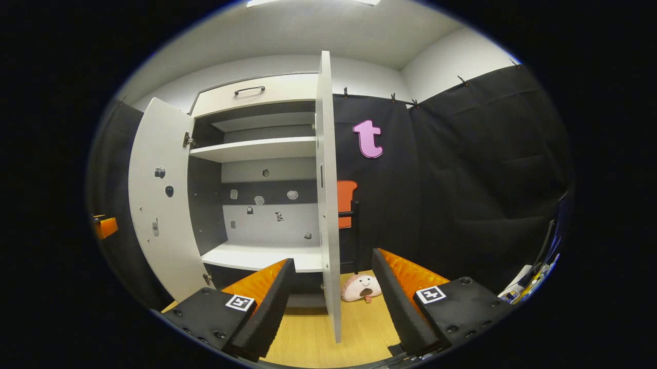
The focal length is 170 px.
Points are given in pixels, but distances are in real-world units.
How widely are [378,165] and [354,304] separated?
0.399 m

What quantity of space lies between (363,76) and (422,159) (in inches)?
25.21

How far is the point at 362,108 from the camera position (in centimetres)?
44.2

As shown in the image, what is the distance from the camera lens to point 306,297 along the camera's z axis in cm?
22.2

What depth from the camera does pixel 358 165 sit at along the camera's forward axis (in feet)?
1.414

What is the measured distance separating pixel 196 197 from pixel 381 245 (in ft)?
1.521

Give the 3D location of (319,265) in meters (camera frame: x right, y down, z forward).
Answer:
(-0.015, 0.122, 0.205)

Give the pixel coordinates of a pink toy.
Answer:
[361,287]

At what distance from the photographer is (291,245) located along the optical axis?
0.942 ft

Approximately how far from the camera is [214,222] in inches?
9.77

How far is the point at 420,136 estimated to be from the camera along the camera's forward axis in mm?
442

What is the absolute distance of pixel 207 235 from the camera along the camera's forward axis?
21.3cm

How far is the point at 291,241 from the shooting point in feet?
0.998

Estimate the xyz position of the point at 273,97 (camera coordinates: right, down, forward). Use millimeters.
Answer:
(-81, -149, 193)

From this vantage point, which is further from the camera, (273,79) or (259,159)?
(259,159)

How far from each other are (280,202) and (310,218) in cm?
6.7

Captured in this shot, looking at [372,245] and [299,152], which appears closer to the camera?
[299,152]

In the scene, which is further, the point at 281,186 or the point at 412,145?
the point at 412,145
